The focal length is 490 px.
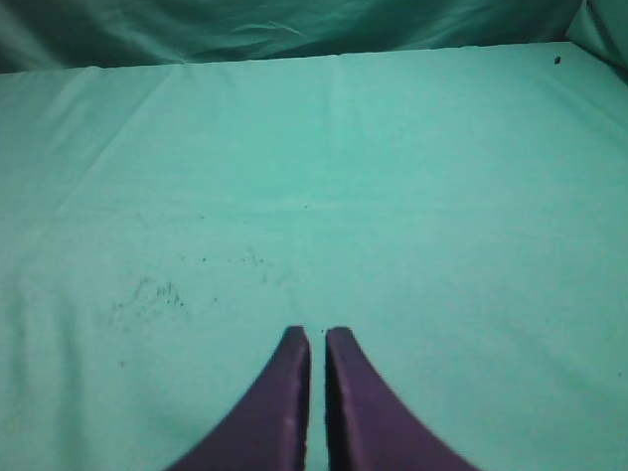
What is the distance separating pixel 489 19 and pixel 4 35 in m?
0.676

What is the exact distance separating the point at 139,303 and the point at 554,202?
0.983ft

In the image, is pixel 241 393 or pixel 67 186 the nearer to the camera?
pixel 241 393

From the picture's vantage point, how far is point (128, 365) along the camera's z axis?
283mm

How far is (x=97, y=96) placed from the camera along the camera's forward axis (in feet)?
2.008

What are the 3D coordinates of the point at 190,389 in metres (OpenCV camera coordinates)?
(-0.066, 0.082, 0.266)

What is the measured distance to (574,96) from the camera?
0.484 meters

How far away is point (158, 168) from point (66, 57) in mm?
404

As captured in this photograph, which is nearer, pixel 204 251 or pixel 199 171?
pixel 204 251

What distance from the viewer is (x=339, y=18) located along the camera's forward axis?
644mm

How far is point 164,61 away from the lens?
0.711 metres

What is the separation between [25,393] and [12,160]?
31.7cm

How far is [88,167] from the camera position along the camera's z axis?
472 mm

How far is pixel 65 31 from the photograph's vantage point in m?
0.700

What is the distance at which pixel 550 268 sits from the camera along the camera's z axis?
306 mm

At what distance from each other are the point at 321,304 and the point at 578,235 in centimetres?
17.9

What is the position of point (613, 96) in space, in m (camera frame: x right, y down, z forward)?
(0.294, -0.136, 0.476)

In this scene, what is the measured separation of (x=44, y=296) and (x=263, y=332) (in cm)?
16.0

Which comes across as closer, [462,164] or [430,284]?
[430,284]

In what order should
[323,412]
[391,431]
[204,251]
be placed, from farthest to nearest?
[204,251] > [323,412] > [391,431]

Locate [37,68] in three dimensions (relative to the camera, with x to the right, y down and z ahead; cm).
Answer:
(-41.3, -25.0, 72.8)

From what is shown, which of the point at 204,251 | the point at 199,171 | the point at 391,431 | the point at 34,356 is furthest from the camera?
the point at 199,171

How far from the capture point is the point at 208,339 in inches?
11.45
